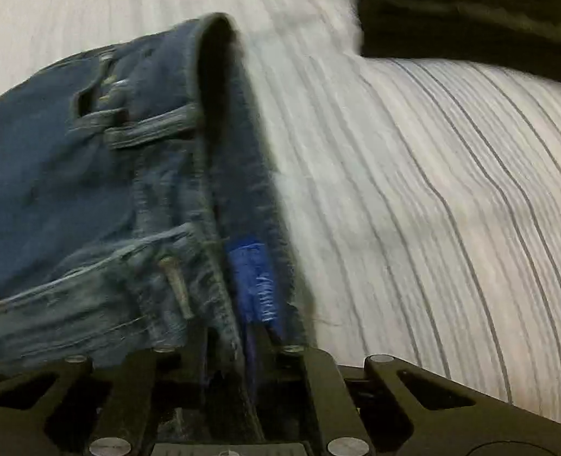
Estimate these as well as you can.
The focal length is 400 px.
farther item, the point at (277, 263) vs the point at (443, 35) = The point at (443, 35)
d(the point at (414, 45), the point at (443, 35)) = 2.0 cm
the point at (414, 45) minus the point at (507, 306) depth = 6.3 cm
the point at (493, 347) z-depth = 13.7 cm
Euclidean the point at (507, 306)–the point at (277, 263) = 9.8 cm
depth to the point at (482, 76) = 18.8 cm
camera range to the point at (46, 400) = 6.2 cm
